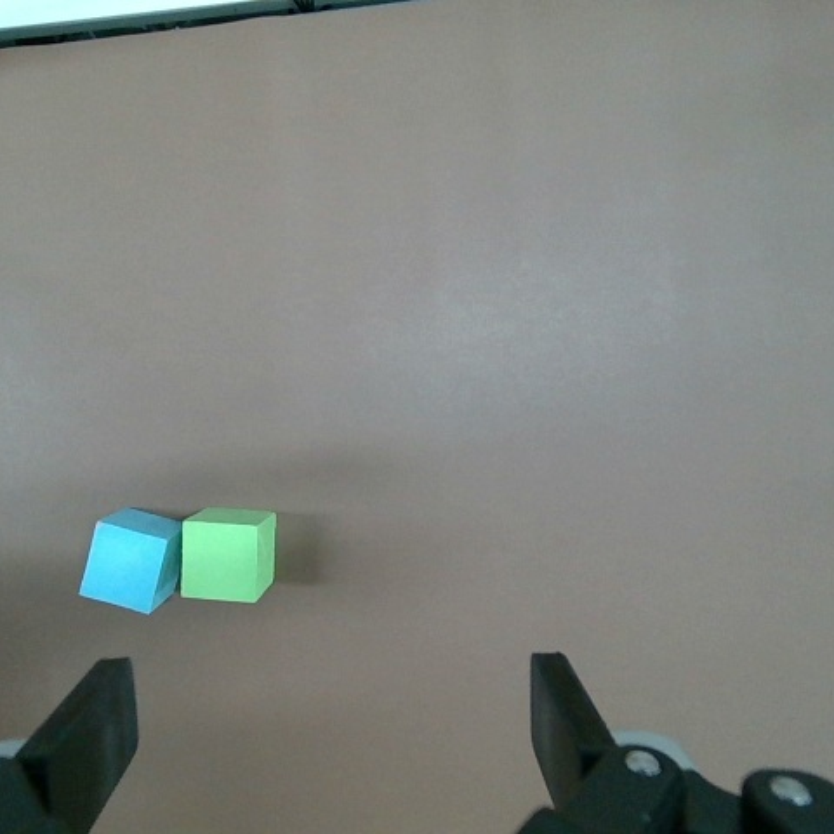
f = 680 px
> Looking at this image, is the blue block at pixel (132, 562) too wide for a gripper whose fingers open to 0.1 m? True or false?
false
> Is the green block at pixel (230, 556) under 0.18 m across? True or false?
true
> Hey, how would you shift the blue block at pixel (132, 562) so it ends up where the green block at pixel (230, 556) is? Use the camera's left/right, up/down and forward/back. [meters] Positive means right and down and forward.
(0.077, -0.006, -0.006)
